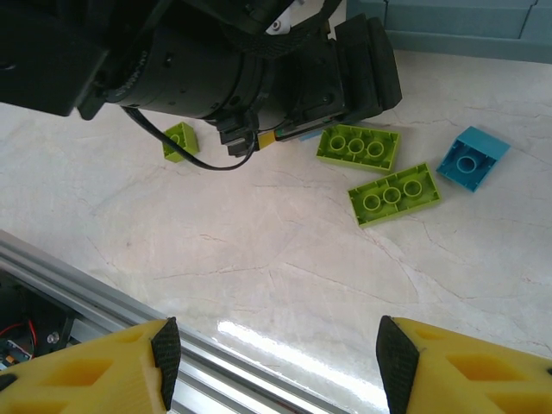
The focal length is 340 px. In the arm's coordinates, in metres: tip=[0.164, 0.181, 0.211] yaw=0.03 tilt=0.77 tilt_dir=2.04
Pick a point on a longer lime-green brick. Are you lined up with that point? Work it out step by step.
Longer lime-green brick: pixel (407, 191)
Spot straight below the gripper: (372, 301)
Error right in the picture ~ 0.036 m
Error up in the picture ~ 0.084 m
Picture right, in the arm's axes = (cos(yaw), sin(yaw)) = (cos(0.03), sin(0.03)) = (1.000, 0.030)
Picture up, in the arm's axes = (-sin(yaw), cos(yaw)) = (-0.030, 1.000)
Move = error right * picture right + error up * picture up = 0.036 * (1.000, 0.030) + 0.084 * (-0.030, 1.000) = (0.033, 0.085) m
New position = tip + move = (0.164, 0.181) + (0.033, 0.085) = (0.197, 0.266) m
Length of the move = sqrt(0.033**2 + 0.085**2) = 0.091 m
Lined up (within 0.02 m)? 0.091 >= 0.02, so no
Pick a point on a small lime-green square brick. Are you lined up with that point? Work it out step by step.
Small lime-green square brick: pixel (183, 134)
Spot straight below the gripper: (372, 301)
Error right in the picture ~ -0.182 m
Error up in the picture ~ 0.175 m
Picture right, in the arm's axes = (cos(yaw), sin(yaw)) = (cos(0.03), sin(0.03)) = (1.000, 0.030)
Picture up, in the arm's axes = (-sin(yaw), cos(yaw)) = (-0.030, 1.000)
Move = error right * picture right + error up * picture up = -0.182 * (1.000, 0.030) + 0.175 * (-0.030, 1.000) = (-0.187, 0.170) m
New position = tip + move = (0.164, 0.181) + (-0.187, 0.170) = (-0.023, 0.351) m
Length of the move = sqrt((-0.187)**2 + 0.170**2) = 0.253 m
Lined up (within 0.02 m)? 0.253 >= 0.02, so no
